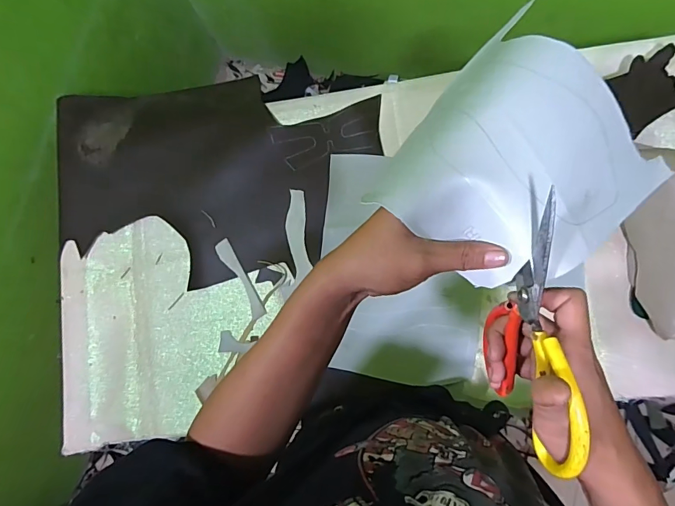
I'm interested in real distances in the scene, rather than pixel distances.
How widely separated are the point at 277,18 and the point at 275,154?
2.475 feet

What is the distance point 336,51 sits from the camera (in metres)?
1.394

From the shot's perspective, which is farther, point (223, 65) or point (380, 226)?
point (223, 65)

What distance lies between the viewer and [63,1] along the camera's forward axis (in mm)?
899

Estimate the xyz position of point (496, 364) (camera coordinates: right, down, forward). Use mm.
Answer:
(139, 97, 367)

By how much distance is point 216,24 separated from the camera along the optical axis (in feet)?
4.642

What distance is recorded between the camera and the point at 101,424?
77.7 cm

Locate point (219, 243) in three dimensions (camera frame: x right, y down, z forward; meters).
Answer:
(-0.218, -0.018, 0.773)

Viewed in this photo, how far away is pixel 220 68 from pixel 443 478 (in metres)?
1.579

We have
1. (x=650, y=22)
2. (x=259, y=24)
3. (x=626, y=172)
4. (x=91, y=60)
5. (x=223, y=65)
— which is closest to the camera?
(x=626, y=172)

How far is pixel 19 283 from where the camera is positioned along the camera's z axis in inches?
40.10

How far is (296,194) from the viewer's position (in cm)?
77.3

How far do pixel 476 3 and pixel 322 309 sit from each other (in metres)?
0.948

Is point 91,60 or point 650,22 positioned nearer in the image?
point 650,22

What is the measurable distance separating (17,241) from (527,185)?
1.120 m

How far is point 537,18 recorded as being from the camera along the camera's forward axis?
3.042ft

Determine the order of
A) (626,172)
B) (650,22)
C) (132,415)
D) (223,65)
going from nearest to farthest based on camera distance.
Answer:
(626,172) < (132,415) < (650,22) < (223,65)

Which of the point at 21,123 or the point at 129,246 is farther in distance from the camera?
the point at 21,123

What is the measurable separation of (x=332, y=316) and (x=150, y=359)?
0.562 metres

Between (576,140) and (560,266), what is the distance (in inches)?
3.89

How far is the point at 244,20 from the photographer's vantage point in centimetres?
137.8

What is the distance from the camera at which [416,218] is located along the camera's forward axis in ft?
1.034

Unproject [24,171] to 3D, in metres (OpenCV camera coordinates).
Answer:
(-0.710, -0.184, 0.945)
